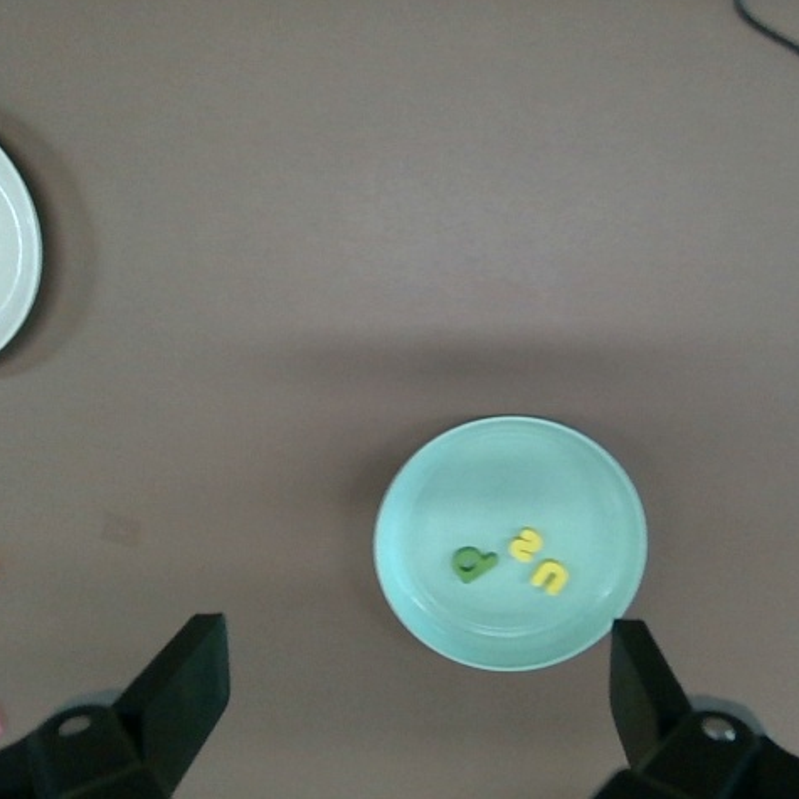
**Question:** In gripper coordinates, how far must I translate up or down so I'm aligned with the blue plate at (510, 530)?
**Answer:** Shift 8.0 centimeters down.

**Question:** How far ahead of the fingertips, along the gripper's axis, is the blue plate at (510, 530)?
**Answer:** Still 32.7 centimeters.

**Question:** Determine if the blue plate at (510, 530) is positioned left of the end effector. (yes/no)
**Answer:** no

